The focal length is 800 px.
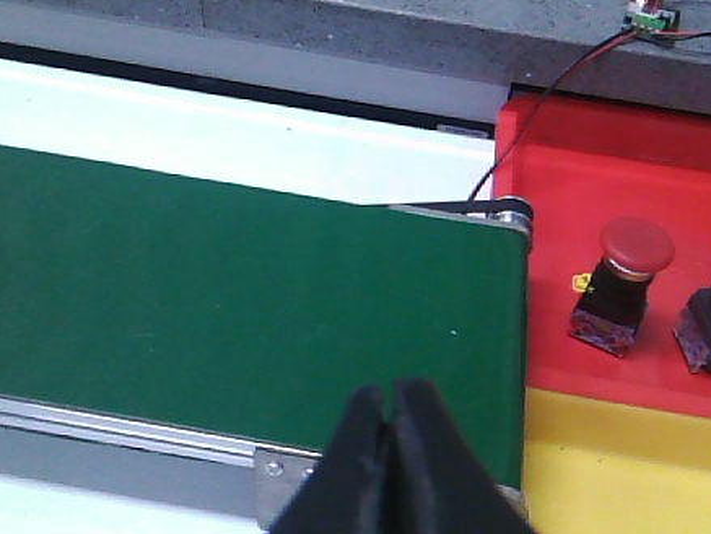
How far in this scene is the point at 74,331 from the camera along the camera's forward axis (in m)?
0.37

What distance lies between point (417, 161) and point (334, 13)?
0.382ft

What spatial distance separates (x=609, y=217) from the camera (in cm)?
53.7

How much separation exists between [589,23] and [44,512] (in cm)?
43.2

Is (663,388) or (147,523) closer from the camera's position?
(147,523)

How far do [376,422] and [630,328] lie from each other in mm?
372

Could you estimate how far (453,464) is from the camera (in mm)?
88

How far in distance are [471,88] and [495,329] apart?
0.796ft

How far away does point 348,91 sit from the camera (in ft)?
1.94

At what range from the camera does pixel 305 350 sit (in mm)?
367

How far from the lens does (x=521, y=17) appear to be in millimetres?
527

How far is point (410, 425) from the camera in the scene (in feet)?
0.32

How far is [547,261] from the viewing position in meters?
0.51

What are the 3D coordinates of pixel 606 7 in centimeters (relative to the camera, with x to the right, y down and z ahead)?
(17.3, -17.9, 54.3)

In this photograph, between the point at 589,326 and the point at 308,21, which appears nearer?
the point at 589,326

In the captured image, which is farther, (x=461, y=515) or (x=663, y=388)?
(x=663, y=388)

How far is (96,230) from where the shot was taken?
1.338 feet

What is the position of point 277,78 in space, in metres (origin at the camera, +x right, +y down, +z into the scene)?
(-0.058, -0.140, 0.593)

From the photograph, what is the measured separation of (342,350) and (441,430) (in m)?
0.27

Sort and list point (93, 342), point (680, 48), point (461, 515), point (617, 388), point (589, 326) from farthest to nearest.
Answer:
point (680, 48) > point (589, 326) > point (617, 388) > point (93, 342) > point (461, 515)

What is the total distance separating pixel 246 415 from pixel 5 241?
156 mm

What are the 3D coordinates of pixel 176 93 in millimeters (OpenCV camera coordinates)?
(-133, -130, 599)

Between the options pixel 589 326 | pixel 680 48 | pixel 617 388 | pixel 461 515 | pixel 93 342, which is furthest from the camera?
pixel 680 48
